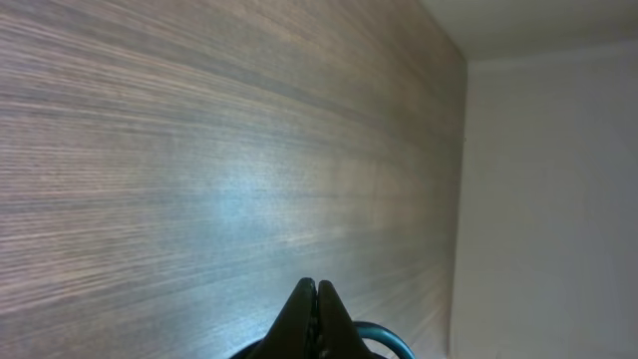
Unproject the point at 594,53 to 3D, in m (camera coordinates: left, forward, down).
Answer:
(-0.586, 0.681, -0.271)

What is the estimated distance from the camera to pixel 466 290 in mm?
828

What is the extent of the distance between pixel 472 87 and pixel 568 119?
22.3 cm

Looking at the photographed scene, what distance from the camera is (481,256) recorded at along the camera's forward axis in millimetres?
806

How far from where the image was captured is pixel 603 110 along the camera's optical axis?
672 millimetres

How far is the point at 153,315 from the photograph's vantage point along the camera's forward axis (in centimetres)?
22.7

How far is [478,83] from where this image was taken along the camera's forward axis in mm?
813

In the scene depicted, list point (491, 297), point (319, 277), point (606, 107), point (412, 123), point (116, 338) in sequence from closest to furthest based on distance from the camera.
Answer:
point (116, 338), point (319, 277), point (412, 123), point (606, 107), point (491, 297)

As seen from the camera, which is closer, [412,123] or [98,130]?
[98,130]

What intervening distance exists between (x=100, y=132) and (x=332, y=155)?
0.241 metres

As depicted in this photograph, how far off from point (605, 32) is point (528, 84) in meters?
0.155

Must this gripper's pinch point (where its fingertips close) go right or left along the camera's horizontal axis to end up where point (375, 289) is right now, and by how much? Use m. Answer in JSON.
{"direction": "right", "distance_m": 0.086}

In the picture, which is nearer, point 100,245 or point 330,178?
point 100,245

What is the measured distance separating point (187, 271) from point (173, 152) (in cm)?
9.2

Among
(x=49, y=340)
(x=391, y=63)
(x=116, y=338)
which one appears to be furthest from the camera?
(x=391, y=63)

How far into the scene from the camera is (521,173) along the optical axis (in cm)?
75.7

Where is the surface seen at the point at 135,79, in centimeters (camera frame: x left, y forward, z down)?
(12.0, 20.9, -6.6)

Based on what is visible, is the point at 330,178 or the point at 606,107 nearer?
the point at 330,178

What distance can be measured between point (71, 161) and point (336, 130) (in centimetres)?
26.6

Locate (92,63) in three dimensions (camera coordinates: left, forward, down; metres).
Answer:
(0.135, 0.190, -0.070)

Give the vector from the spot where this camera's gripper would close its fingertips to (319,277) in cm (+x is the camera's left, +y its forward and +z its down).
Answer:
(-0.1, 28.4, 8.0)

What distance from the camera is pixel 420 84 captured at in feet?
1.913

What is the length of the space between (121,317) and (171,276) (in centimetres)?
3.9

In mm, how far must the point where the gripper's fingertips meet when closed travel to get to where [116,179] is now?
172

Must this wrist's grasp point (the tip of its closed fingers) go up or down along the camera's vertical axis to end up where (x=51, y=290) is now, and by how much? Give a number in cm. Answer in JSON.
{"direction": "down", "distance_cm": 2.9}

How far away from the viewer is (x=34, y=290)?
0.175m

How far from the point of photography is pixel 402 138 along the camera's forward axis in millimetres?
535
